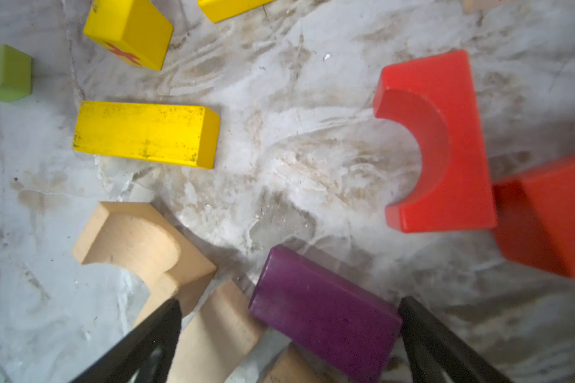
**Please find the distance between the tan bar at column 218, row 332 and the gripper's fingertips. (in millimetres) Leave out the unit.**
37

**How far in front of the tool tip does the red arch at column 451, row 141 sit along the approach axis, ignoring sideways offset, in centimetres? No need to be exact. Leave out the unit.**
1

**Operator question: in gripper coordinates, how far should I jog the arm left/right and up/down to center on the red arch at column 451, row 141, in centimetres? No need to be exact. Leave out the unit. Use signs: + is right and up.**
(+5, +7)

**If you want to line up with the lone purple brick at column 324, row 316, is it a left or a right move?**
right

